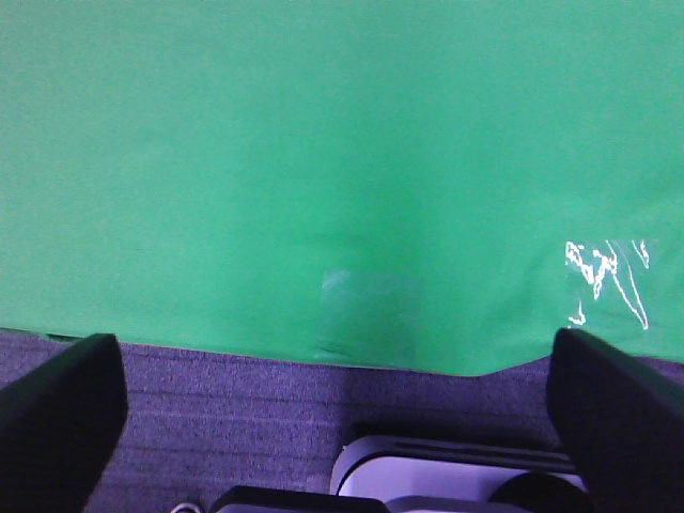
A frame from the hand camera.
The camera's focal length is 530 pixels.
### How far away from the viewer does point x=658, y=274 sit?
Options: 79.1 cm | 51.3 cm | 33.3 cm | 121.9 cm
33.3 cm

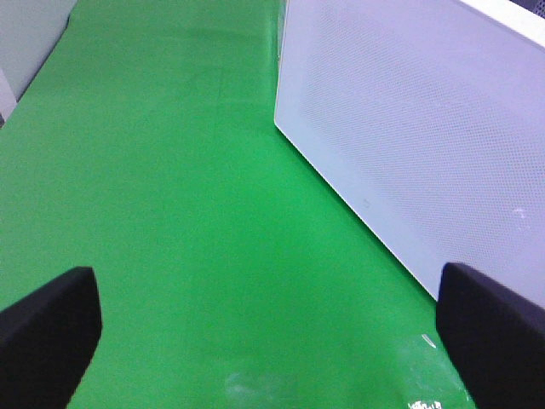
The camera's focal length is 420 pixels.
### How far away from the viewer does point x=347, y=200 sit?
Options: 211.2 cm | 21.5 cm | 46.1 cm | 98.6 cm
46.1 cm

